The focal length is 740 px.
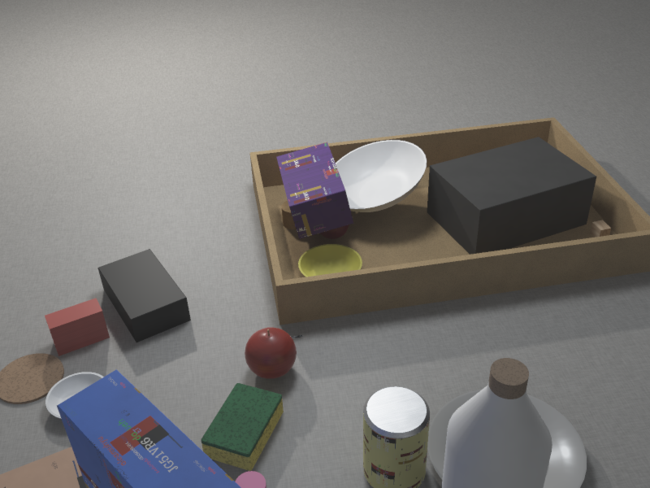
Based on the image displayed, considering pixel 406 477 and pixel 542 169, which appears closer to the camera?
pixel 406 477

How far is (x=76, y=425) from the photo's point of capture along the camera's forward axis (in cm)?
58.6

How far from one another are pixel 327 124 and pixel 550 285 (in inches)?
26.19

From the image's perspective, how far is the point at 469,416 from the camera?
0.61 meters

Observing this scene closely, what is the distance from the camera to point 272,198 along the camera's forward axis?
1374 millimetres

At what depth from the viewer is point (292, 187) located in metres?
1.19

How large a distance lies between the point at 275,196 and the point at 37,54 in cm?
102.3

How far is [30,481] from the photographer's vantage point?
872 mm

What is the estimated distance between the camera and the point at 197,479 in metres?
0.54

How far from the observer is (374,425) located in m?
0.80

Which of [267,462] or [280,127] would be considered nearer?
[267,462]

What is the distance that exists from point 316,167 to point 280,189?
0.19 metres

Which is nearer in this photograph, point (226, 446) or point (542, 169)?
point (226, 446)

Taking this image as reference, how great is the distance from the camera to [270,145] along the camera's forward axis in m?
1.55

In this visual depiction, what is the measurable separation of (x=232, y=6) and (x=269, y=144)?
91.5cm

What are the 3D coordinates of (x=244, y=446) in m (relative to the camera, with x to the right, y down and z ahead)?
(-0.096, 0.242, 0.878)

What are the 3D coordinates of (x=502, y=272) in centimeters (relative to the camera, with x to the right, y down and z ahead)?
(26.9, 4.2, 111.5)
